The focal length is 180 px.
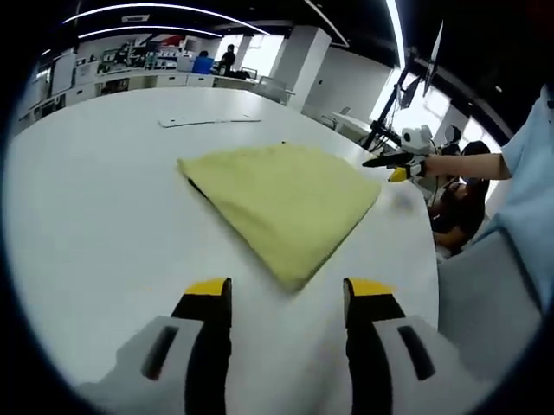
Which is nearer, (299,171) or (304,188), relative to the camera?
(304,188)

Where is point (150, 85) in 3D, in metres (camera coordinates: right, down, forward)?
(-1.634, -1.426, 1.382)

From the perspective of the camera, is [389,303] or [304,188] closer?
[389,303]

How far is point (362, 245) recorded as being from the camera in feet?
0.705

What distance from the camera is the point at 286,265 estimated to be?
0.153 metres

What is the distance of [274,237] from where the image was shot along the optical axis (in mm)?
172

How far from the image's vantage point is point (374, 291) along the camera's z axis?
89mm

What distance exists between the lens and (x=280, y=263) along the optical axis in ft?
0.500

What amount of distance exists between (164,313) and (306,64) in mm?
4565

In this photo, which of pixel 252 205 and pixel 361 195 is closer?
pixel 252 205

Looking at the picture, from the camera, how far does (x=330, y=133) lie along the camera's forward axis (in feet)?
2.322

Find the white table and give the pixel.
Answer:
(95, 216)

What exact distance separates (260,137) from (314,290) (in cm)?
33.4

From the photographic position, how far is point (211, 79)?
70.28 inches

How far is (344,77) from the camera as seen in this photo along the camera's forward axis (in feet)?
12.595

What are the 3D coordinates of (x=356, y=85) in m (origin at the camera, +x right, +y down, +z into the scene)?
(1.838, -3.079, 3.775)

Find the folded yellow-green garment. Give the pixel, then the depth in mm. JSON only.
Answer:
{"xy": [281, 198], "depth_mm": 225}

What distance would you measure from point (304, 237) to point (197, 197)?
12.1 centimetres

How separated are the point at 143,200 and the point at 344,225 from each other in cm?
24.0
